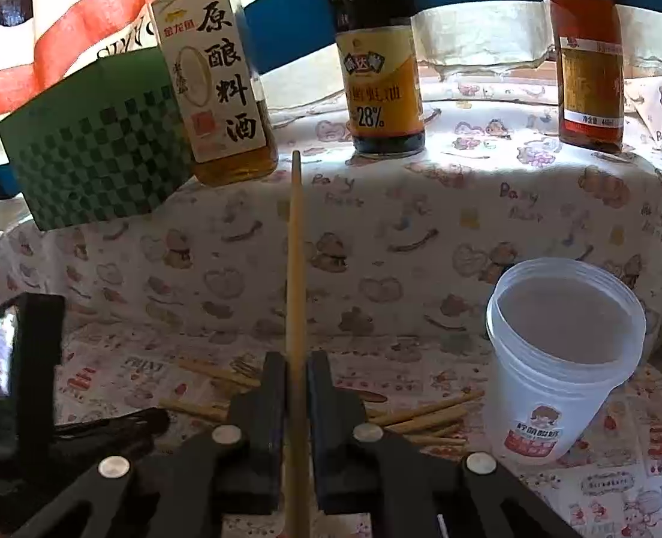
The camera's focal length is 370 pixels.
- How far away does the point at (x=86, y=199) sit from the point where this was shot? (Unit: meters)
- 0.267m
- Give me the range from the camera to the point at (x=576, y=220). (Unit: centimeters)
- 22.7cm
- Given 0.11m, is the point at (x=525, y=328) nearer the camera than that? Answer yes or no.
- no
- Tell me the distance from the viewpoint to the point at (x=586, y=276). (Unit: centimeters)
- 19.4cm
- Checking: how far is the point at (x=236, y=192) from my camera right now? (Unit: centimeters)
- 27.0cm
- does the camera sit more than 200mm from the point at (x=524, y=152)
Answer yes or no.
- yes
